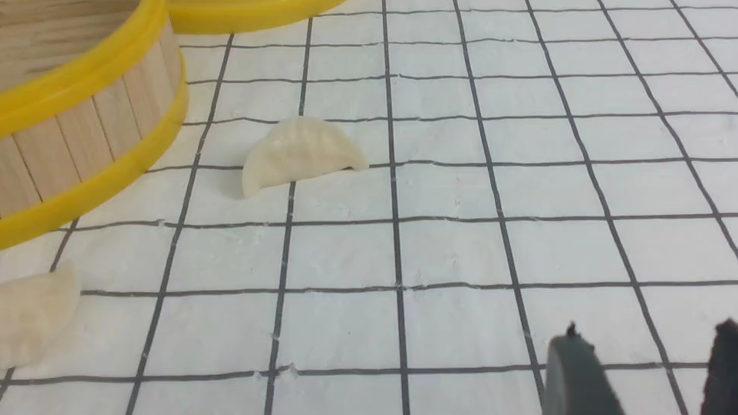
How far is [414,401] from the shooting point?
24.1cm

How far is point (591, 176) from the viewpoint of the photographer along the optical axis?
0.327 m

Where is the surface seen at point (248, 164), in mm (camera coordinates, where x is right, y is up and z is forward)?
(-55, 20, 323)

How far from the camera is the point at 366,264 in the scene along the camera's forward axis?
11.40 inches

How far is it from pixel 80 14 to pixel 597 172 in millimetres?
297

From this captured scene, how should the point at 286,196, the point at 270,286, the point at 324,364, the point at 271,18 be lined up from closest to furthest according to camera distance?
the point at 324,364
the point at 270,286
the point at 286,196
the point at 271,18

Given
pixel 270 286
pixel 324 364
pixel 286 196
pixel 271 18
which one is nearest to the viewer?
pixel 324 364

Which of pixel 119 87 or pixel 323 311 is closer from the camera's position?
pixel 323 311

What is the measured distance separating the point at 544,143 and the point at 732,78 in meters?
0.126

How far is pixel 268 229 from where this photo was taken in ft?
1.003

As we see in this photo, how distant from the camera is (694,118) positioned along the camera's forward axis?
358 millimetres

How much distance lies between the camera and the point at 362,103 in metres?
0.374

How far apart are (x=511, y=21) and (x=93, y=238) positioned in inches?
10.98

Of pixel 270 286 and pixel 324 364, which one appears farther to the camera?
pixel 270 286

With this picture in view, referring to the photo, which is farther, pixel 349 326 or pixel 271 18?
pixel 271 18

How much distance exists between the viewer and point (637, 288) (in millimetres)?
276

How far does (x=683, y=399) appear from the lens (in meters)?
0.239

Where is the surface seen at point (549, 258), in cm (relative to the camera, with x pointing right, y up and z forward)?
(7.6, -2.1, 29.0)

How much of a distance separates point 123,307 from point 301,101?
0.153 metres

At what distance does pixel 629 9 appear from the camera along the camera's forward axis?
17.49 inches

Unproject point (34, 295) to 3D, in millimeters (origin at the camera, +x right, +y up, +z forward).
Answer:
(-122, -32, 258)

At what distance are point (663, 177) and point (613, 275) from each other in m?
0.071

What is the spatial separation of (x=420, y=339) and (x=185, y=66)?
233 mm
